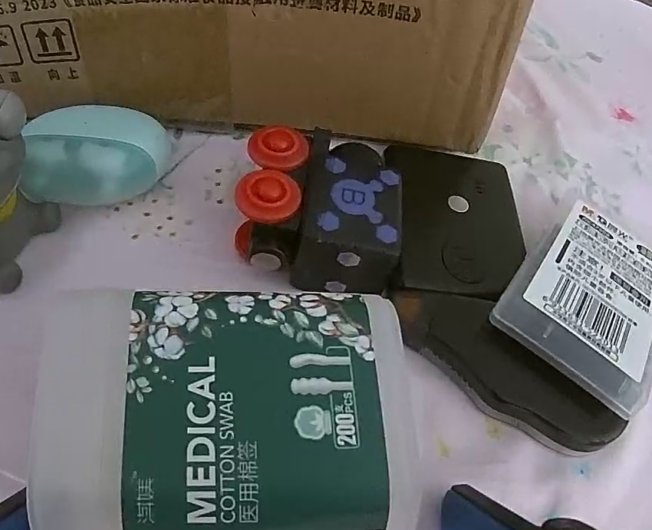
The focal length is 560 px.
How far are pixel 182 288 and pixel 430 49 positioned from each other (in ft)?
0.372

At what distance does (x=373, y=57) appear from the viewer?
18.6 cm

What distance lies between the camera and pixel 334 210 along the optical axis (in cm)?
16.6

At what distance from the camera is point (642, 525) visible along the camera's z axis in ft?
0.483

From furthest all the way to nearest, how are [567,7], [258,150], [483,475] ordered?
[567,7] → [258,150] → [483,475]

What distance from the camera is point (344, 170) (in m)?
0.175

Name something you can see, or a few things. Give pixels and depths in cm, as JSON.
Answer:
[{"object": "pale blue case", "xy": [93, 165], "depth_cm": 17.4}, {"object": "small barcode-labelled box", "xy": [583, 303], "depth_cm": 16.4}, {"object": "black toy train", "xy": [331, 218], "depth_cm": 16.4}, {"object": "medical cotton swab tub", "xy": [223, 426], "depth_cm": 11.0}]

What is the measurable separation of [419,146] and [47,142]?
136mm

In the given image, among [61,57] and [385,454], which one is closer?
[385,454]

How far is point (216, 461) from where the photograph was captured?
0.106 m

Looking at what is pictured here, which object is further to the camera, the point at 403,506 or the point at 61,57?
the point at 61,57

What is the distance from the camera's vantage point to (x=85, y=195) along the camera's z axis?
0.175m

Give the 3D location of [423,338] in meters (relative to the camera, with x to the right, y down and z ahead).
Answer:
(0.029, 0.021, 0.167)

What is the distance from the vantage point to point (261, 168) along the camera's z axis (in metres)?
0.173

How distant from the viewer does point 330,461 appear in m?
0.110

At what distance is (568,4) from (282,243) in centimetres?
31.2

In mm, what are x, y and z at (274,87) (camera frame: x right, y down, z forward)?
(-17, -64, 198)

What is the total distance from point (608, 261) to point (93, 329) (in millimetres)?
165
